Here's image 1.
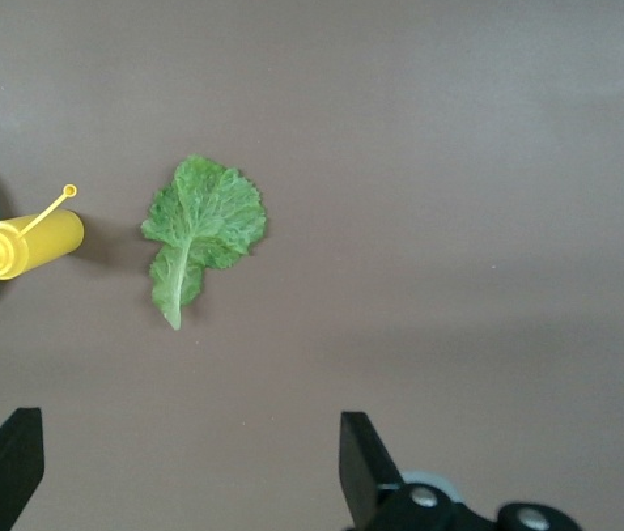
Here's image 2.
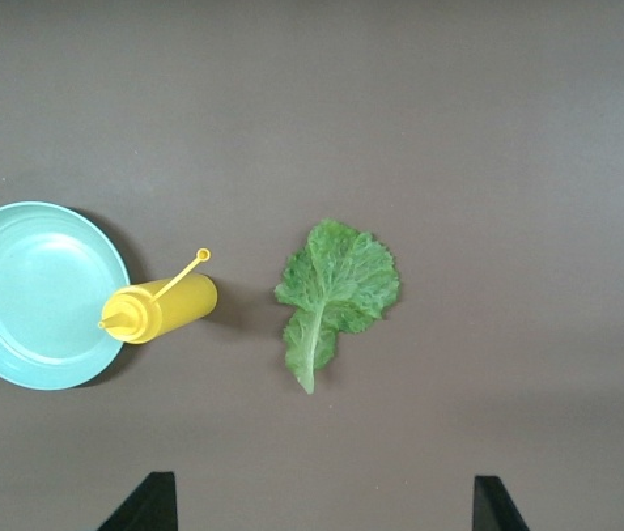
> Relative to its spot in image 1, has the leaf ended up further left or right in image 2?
right
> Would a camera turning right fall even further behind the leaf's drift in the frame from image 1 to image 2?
no
